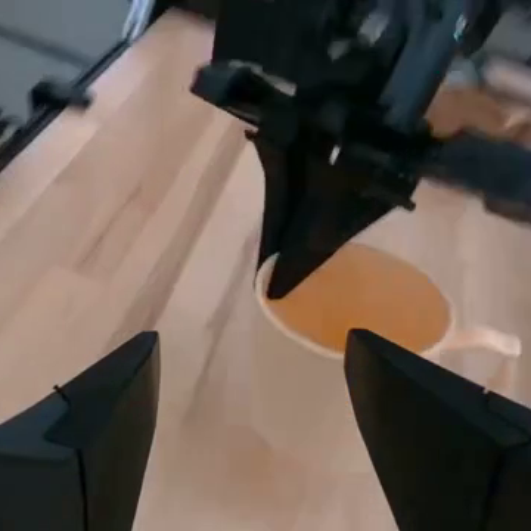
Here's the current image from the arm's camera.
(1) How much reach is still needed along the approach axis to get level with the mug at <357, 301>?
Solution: 13.1 cm.
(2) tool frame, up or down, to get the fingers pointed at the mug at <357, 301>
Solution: Down.
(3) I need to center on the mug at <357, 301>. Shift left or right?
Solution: Right.
